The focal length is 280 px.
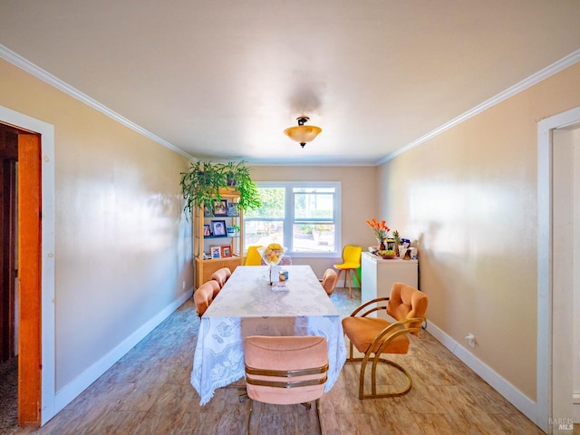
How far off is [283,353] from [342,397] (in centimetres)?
111

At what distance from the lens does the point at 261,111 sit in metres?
2.66

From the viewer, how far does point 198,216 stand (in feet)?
16.1

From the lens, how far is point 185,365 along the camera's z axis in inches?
106

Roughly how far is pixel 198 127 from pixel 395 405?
10.7 ft

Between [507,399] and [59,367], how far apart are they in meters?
3.48

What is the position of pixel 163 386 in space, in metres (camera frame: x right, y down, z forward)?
(-1.08, 1.45, 2.36)

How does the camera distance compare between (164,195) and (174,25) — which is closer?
(174,25)

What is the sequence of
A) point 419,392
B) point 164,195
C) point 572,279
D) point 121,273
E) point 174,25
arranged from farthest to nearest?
1. point 164,195
2. point 121,273
3. point 419,392
4. point 572,279
5. point 174,25

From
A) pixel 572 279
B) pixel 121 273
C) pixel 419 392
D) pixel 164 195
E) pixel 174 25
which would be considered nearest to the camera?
pixel 174 25

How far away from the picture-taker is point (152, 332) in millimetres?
3430

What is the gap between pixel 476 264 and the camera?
2584 mm

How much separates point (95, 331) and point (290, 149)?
10.6 feet

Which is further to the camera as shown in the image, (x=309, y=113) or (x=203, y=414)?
(x=309, y=113)

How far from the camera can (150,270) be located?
3.48 m

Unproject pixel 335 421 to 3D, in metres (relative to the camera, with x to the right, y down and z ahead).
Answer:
(0.33, 1.46, 1.96)

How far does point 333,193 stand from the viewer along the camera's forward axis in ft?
18.0

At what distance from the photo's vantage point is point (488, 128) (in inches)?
95.1

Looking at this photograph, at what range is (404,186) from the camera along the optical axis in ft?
13.7

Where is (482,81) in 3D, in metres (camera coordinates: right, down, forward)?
(1.40, -1.00, 2.01)

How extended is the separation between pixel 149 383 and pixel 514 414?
2902 mm

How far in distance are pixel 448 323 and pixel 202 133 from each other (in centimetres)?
361

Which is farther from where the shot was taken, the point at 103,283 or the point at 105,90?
the point at 103,283
